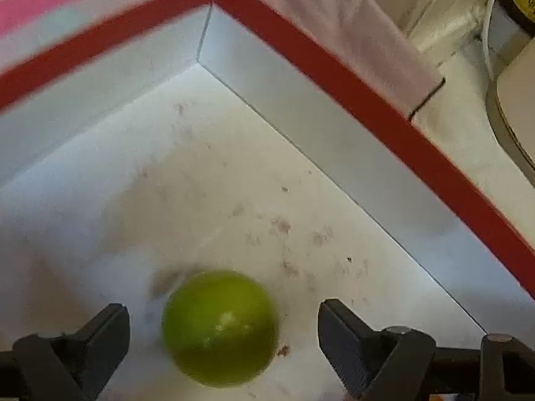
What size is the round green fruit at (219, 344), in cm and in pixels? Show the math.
Real span ≈ 4.4 cm
Opposite edges: (219, 270), (219, 386)
Span in the image = 386 - 270 = 116 px
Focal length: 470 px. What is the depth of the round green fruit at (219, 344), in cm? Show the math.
Distance from the camera = focal length * real span / span in the image = 470 * 4.4 / 116 = 17.8 cm
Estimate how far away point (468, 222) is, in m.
0.208
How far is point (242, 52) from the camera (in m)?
0.248
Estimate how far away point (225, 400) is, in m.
0.188
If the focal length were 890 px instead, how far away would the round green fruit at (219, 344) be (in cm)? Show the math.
Distance from the camera = focal length * real span / span in the image = 890 * 4.4 / 116 = 33.8 cm
